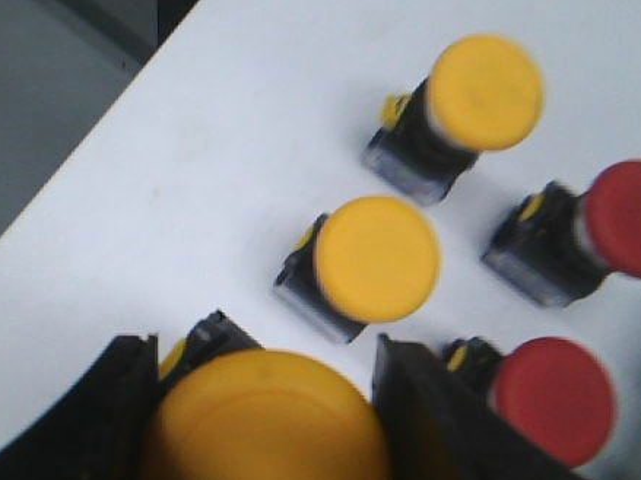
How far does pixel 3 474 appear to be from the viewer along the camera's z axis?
0.248ft

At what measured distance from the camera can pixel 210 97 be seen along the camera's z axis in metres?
0.29

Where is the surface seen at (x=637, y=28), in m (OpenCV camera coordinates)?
(0.145, -0.097, 0.341)

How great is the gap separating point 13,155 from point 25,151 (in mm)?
17

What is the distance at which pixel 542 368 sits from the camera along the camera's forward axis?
0.22 metres

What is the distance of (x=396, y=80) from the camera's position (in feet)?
1.02

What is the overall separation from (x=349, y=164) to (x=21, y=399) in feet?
0.51

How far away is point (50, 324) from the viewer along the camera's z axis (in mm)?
261

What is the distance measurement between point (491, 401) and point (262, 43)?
0.17m

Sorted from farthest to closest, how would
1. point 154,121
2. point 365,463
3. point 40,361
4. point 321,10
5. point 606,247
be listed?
point 321,10 > point 154,121 > point 40,361 > point 606,247 > point 365,463

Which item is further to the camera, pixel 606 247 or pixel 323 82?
pixel 323 82

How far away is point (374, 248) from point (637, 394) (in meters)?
0.16

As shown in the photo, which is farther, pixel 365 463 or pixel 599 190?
pixel 599 190

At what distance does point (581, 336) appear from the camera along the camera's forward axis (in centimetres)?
30.7

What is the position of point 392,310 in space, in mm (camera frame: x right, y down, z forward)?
(21, 21, 213)

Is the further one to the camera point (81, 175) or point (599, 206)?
point (81, 175)

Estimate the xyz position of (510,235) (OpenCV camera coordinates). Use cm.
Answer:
(7.3, -0.2, 28.2)

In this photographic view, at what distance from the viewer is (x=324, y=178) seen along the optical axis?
0.29 meters

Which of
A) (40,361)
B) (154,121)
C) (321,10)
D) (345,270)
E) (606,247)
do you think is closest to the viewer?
(345,270)

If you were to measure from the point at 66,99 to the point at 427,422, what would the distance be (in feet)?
3.45

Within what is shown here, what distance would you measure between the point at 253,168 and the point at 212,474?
197mm

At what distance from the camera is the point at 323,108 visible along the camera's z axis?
0.986ft

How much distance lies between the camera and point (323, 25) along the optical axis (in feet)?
1.01
